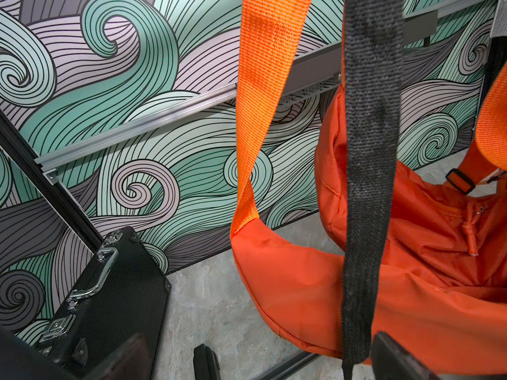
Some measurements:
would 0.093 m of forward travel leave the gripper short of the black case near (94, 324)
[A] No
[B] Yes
B
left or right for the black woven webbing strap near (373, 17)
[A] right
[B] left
A
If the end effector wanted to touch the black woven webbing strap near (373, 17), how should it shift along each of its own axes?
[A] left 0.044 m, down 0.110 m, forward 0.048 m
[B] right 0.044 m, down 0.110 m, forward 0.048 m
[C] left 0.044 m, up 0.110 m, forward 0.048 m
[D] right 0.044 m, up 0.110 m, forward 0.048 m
D
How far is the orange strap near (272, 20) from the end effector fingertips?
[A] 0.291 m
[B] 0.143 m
B
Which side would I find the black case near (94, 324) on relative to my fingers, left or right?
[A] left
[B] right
A
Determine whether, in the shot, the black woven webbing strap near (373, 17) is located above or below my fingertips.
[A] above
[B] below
A
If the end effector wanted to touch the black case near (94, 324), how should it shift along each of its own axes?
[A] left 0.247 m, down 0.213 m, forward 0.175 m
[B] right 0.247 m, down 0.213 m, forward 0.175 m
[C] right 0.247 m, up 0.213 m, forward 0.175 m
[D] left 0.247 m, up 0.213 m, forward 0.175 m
A
